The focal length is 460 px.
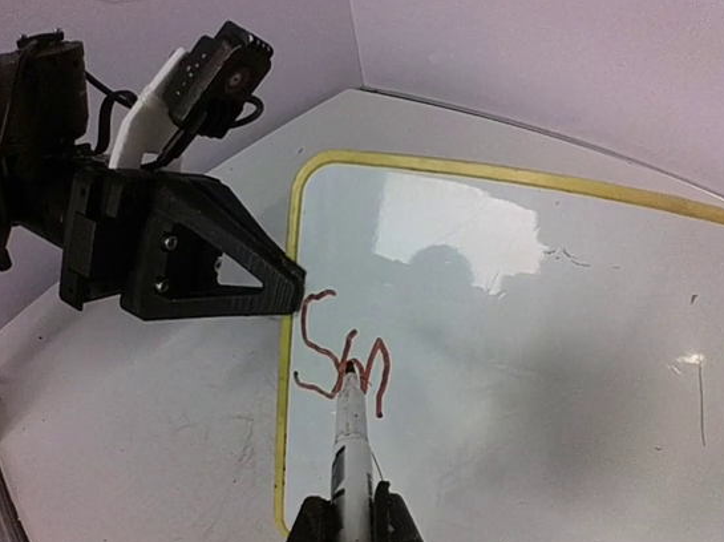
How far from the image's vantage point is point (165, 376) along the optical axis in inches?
14.01

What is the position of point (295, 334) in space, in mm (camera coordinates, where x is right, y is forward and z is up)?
(-30, 206, -29)

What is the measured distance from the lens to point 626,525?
0.15 metres

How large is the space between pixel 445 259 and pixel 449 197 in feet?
0.08

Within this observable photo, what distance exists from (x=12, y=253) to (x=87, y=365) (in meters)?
0.21

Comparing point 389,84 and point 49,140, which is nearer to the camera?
point 49,140

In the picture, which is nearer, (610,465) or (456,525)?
(610,465)

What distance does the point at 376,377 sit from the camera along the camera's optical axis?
0.628 ft

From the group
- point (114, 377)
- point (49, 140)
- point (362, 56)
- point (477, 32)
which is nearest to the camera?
point (49, 140)

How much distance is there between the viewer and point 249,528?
256mm

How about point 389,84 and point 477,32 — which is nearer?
point 477,32

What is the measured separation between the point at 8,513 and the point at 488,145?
644 mm

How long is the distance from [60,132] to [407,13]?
59.1cm

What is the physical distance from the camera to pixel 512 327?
16.3cm

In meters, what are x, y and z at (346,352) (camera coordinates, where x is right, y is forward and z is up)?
(-0.007, 0.195, -0.035)

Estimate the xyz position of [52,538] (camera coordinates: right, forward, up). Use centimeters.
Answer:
(-23.6, 25.1, -20.3)

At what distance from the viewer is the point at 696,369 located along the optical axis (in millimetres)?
132

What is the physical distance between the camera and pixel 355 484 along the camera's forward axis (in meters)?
0.10

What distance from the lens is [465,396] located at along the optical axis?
0.17 metres

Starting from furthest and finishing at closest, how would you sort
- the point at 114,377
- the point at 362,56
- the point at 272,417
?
the point at 362,56, the point at 114,377, the point at 272,417

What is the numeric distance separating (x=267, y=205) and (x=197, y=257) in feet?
1.04

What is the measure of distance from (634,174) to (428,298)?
425 millimetres

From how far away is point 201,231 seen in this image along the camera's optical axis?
0.19 metres
